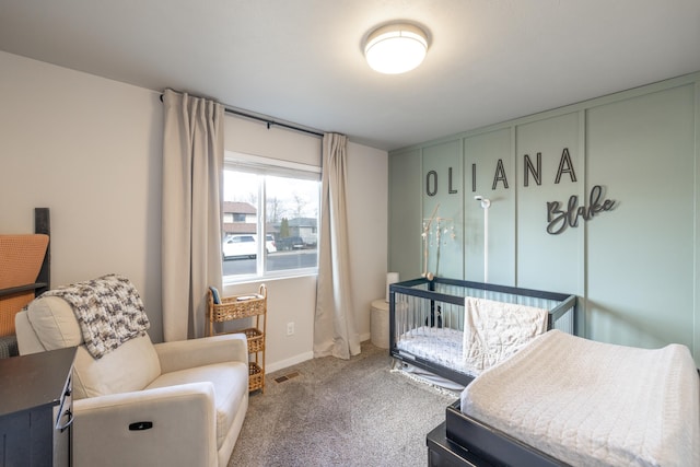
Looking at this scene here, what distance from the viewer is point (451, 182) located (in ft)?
10.3

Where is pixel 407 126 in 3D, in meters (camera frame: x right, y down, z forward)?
(0.56, -1.04, 2.84)

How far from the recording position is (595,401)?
3.23 ft

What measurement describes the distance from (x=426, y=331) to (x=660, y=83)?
249 cm

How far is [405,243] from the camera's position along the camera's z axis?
3.57m

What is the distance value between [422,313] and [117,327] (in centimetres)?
220

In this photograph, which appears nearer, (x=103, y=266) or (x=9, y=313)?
(x=9, y=313)

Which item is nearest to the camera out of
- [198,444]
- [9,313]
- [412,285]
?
[198,444]

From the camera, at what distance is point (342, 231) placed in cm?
309

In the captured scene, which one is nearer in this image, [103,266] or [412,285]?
[103,266]

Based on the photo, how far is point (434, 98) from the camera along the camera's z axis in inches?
88.7

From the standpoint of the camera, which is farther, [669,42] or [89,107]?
[89,107]

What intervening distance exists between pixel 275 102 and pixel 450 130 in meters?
1.74

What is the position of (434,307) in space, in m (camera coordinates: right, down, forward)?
(0.80, 0.70, 2.76)

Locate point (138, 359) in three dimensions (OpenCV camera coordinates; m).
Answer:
(-1.20, 0.72, 1.66)

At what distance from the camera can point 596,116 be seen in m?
2.25

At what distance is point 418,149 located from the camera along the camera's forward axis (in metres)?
3.43

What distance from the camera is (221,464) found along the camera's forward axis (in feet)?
4.77

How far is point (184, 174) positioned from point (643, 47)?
298 cm

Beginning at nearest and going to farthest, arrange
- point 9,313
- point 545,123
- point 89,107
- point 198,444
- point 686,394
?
point 686,394 → point 198,444 → point 9,313 → point 89,107 → point 545,123

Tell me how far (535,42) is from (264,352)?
8.91ft

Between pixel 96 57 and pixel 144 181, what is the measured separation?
0.76 metres

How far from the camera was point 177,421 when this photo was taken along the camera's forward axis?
50.2 inches
